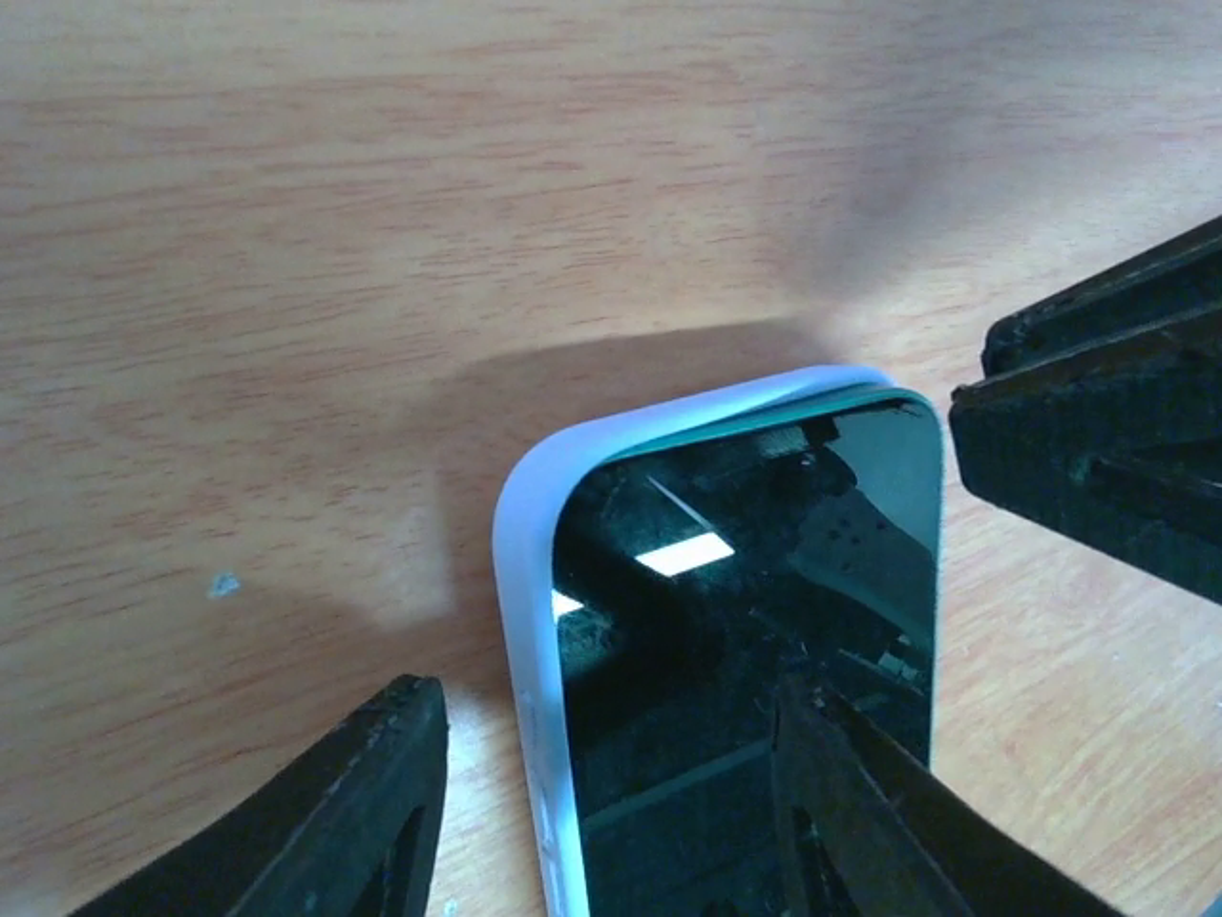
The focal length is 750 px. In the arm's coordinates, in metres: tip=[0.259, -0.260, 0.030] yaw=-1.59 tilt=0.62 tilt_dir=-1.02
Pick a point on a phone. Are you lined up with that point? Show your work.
Phone: at (707, 545)
Spot straight below the gripper: (588, 699)
Error right in the picture: about 0.018 m
Error up in the picture: about 0.019 m
Picture right, in the arm's axes = (cos(yaw), sin(yaw)) = (cos(-1.59), sin(-1.59)) = (-0.019, -1.000)
Picture up, in the arm's axes = (-sin(yaw), cos(yaw)) = (1.000, -0.019)
Move = error right * picture right + error up * picture up = 0.018 * (-0.019, -1.000) + 0.019 * (1.000, -0.019) = (0.019, -0.018) m
New position = tip + move = (0.259, -0.260) + (0.019, -0.018) = (0.278, -0.278) m
Distance to move = sqrt(0.019^2 + (-0.018)^2) = 0.026 m
Lined up (within 0.02 m)? 0.026 >= 0.02, so no
